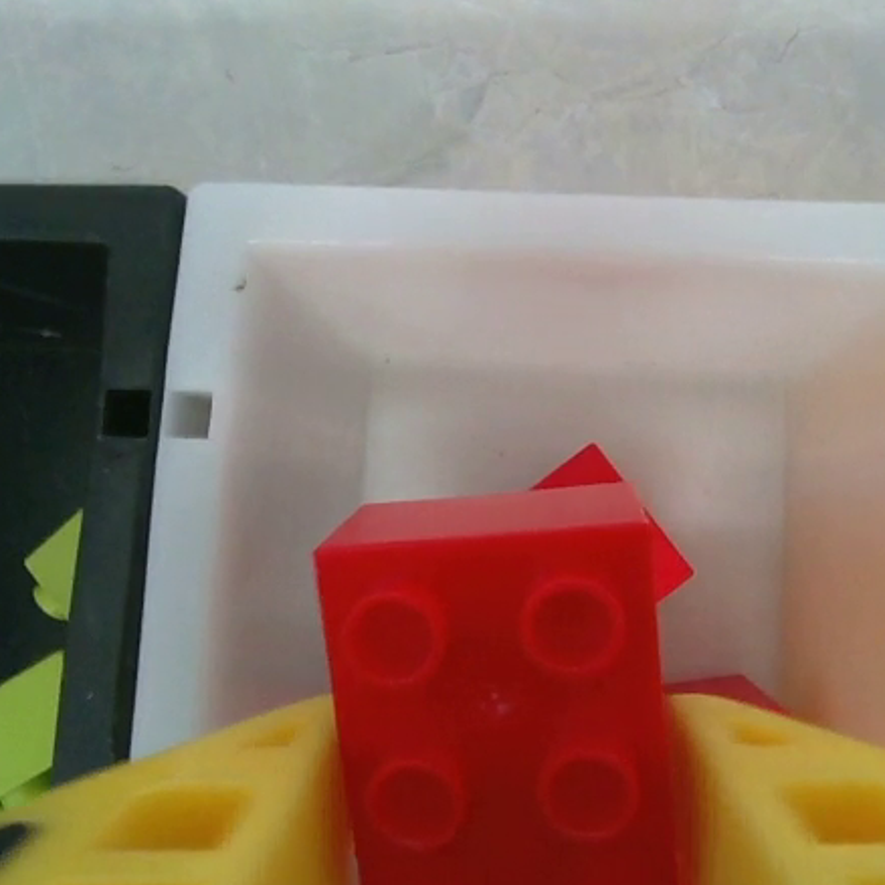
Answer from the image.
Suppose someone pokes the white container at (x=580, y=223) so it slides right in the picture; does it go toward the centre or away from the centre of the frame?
away from the centre

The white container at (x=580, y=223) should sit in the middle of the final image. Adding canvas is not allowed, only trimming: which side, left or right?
left

